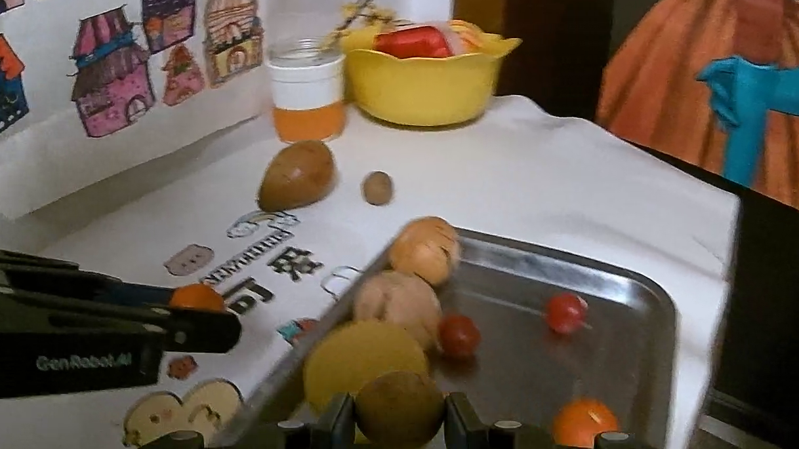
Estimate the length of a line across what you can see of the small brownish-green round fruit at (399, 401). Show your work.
Physical size ≈ 2.2 cm
Edges: (398, 446), (401, 371)
Size in pixels = √((401 − 398)² + (446 − 371)²) = 75 px
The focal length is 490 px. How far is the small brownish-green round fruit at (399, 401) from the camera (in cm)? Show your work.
Depth = focal length × physical size / size in pixels = 490 × 2.2 / 75 = 14.4 cm
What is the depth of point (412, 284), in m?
0.274
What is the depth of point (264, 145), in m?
0.522
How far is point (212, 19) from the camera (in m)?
0.407
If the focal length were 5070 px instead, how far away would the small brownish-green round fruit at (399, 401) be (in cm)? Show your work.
Depth = focal length × physical size / size in pixels = 5070 × 2.2 / 75 = 148.7 cm
